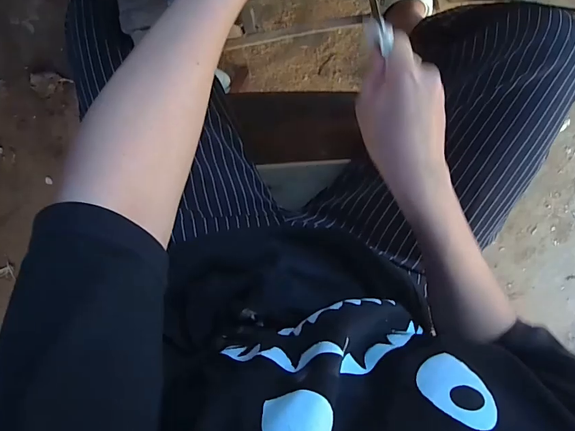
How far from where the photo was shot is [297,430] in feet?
0.549

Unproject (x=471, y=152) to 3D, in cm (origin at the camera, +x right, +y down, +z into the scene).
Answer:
(17.9, -5.9, 37.9)

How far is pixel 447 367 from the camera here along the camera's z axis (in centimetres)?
22.8

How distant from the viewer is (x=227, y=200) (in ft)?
1.489

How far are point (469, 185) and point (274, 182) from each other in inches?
10.09

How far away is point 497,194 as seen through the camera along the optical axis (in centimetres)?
38.9

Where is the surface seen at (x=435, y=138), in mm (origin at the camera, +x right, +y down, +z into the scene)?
(108, -56, 291)

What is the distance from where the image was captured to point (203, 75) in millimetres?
236

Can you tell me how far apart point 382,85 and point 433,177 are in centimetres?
7.8

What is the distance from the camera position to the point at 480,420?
18.3cm

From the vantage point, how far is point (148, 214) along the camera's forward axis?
0.194 metres

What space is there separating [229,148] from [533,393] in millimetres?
379

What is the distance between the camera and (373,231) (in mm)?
451

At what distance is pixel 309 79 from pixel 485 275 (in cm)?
76.2

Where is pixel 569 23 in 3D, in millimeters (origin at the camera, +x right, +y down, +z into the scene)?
(286, -193, 323)

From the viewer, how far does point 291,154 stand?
606 millimetres

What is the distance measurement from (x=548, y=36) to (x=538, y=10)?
0.038 metres
